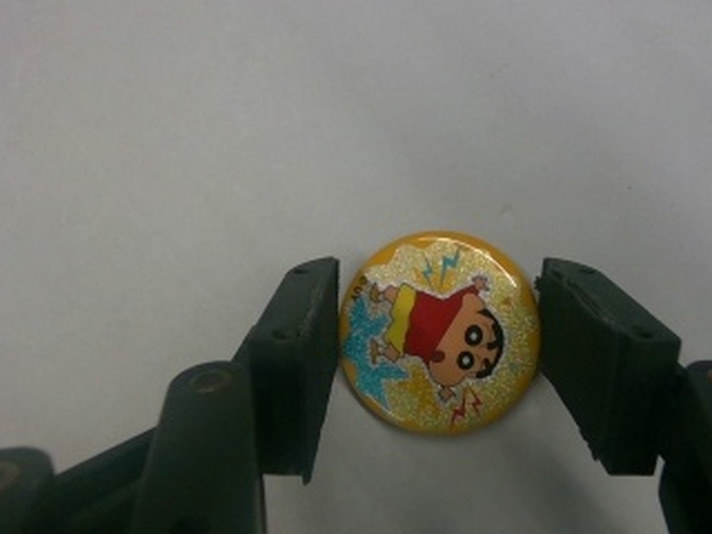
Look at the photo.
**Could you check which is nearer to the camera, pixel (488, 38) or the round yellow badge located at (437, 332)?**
The round yellow badge located at (437, 332).

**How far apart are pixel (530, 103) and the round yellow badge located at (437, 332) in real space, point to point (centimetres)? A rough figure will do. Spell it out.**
Six centimetres.

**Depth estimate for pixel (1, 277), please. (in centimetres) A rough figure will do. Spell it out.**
Twelve centimetres.

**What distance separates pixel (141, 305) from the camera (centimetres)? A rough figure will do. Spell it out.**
Twelve centimetres.

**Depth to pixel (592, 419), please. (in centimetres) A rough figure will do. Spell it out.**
Seven centimetres.

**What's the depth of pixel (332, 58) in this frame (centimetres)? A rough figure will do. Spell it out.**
Twelve centimetres.

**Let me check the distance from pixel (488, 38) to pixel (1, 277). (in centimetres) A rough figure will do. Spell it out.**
Thirteen centimetres.

